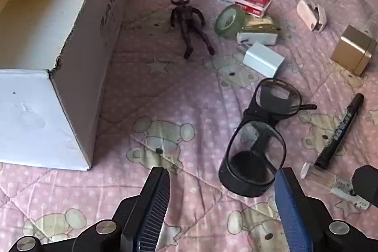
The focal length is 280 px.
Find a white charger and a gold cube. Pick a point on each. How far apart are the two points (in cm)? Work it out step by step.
White charger: pixel (264, 60), depth ~ 32.1 cm
Gold cube: pixel (354, 49), depth ~ 34.6 cm
Offset across the image ~ 13.5 cm
Depth offset = 34.6 - 32.1 = 2.5 cm
Distance = sqrt(offset across the image**2 + depth offset**2) = sqrt(13.5**2 + 2.5**2) = 13.7 cm
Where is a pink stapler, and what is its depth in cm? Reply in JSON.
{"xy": [311, 15], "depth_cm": 41.1}
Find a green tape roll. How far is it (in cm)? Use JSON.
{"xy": [230, 19], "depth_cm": 36.5}
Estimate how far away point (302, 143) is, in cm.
28.0
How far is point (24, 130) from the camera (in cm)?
16.4
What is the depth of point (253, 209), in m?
0.226
